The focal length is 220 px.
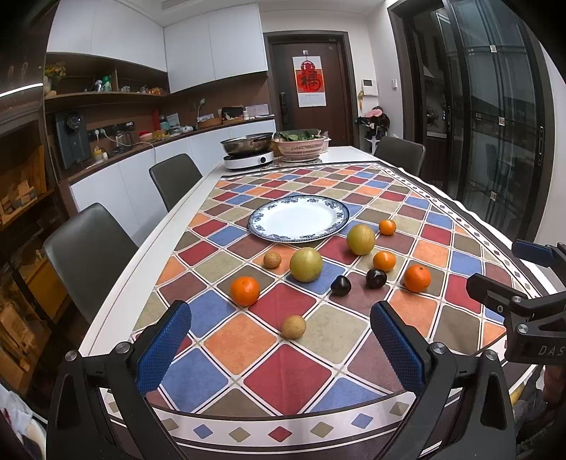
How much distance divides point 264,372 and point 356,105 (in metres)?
2.657

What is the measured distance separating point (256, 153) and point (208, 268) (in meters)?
0.745

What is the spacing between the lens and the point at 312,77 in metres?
2.011

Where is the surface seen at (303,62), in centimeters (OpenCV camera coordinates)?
(27.0, -208.8, 190.1)

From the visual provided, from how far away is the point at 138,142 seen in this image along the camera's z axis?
1.444m

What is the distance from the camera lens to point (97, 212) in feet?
2.141

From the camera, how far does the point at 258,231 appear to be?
42.9 centimetres

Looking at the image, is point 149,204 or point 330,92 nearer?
point 149,204

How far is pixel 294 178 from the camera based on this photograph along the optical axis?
756 millimetres

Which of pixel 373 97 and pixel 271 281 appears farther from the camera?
pixel 373 97

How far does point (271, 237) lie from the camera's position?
1.331 ft

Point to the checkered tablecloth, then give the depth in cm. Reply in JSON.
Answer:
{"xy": [283, 375], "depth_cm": 19.5}

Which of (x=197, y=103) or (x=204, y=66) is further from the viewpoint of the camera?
(x=197, y=103)

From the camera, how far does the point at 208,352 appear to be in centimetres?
22.4

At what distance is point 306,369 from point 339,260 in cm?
18.9

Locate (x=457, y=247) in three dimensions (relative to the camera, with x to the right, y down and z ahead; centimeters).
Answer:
(34.2, 1.3, 31.9)

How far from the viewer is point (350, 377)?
181 mm

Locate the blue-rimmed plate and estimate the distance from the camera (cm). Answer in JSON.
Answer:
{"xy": [299, 218], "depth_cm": 47.7}

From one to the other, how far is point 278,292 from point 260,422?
180mm
